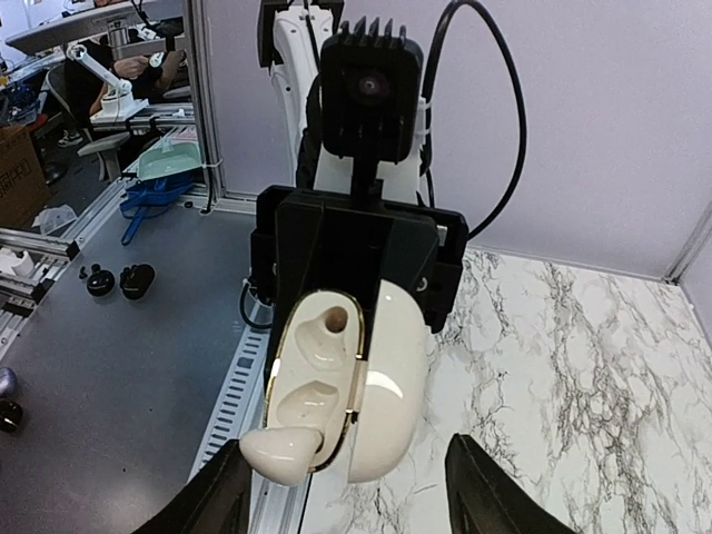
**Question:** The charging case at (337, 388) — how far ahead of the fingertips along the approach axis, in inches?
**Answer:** About 0.5 inches.

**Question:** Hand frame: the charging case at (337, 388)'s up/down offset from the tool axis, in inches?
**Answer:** 0.6 inches up.

